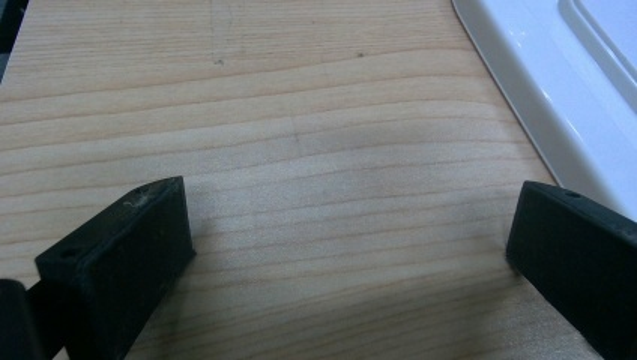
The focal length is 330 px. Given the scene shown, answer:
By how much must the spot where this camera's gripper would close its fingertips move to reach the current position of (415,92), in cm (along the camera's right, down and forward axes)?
(2.6, -4.0, 0.7)

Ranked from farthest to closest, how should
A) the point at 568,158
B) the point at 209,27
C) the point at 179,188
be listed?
the point at 209,27 > the point at 568,158 > the point at 179,188

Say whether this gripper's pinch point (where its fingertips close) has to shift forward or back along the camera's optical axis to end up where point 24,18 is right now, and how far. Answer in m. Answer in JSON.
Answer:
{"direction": "forward", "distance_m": 0.021}

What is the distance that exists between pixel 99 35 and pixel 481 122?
15.3cm

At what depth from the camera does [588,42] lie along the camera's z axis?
124mm

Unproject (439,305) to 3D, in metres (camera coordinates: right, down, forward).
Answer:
(0.033, 0.035, 0.090)

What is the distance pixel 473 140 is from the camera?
0.112 meters

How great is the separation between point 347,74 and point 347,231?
0.061 m

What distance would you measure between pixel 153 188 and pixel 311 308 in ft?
0.169

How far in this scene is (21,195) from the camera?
103mm

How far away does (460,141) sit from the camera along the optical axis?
111 millimetres

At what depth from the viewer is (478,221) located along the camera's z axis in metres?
0.100

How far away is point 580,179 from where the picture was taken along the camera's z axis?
10.4 cm

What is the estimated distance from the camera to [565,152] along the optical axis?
10.7cm

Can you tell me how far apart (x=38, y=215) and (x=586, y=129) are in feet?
0.574

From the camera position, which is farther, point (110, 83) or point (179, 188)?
point (110, 83)

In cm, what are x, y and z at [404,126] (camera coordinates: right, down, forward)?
(3.0, -1.9, 11.4)

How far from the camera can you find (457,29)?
0.439 ft

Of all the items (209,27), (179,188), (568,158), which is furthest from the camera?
(209,27)

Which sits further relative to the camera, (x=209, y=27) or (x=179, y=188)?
(x=209, y=27)

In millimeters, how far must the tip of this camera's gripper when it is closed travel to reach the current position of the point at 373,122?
29

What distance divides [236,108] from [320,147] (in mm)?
34

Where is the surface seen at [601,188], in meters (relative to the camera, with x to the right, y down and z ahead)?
(0.085, 0.002, 0.097)

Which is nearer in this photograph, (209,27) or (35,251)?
(35,251)

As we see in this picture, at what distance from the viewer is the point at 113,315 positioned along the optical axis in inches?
2.41

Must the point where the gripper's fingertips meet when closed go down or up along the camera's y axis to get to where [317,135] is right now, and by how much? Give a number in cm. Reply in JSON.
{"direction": "up", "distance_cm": 2.3}

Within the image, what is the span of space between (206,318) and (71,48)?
0.120 m
